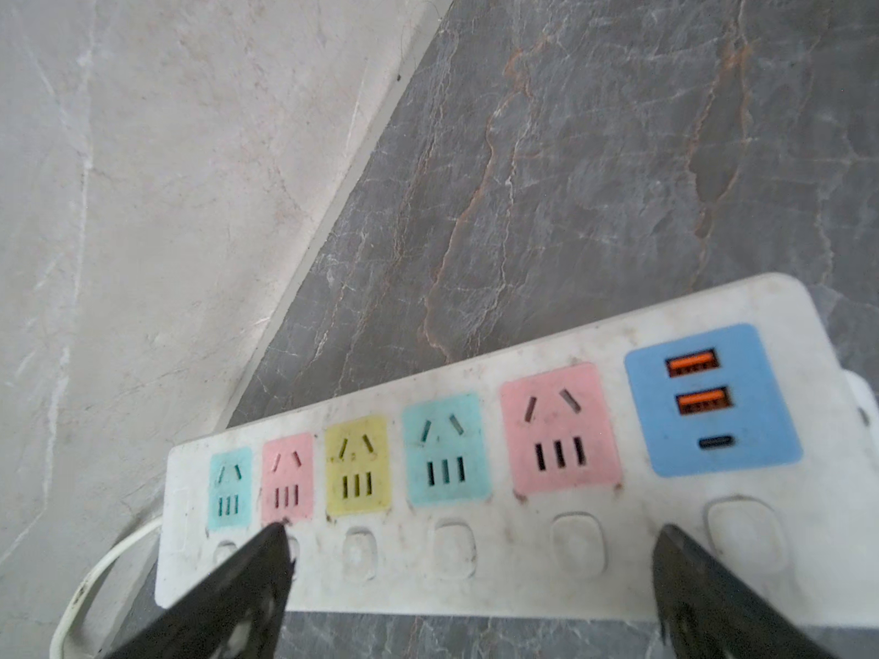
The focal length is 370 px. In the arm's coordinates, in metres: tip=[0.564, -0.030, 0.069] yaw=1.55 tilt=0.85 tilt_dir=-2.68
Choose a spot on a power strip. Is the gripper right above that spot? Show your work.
Power strip: at (825, 543)
Where the gripper would land: (506, 527)
Offset right in the picture: about 0.074 m
Offset up in the picture: about 0.004 m
Picture right, in the arm's axes = (cos(yaw), sin(yaw)) = (cos(1.55), sin(1.55)) = (0.021, 1.000)
Picture up, in the arm's axes = (-sin(yaw), cos(yaw)) = (-1.000, 0.021)
Move = offset right * picture right + offset up * picture up = 0.074 * (0.021, 1.000) + 0.004 * (-1.000, 0.021) = (-0.002, 0.074) m
New position = tip + move = (0.564, -0.030) + (-0.002, 0.074) = (0.562, 0.044) m
Distance to move = sqrt((-0.002)^2 + 0.074^2) = 0.074 m
Lined up (within 0.02 m)? 0.074 >= 0.02, so no
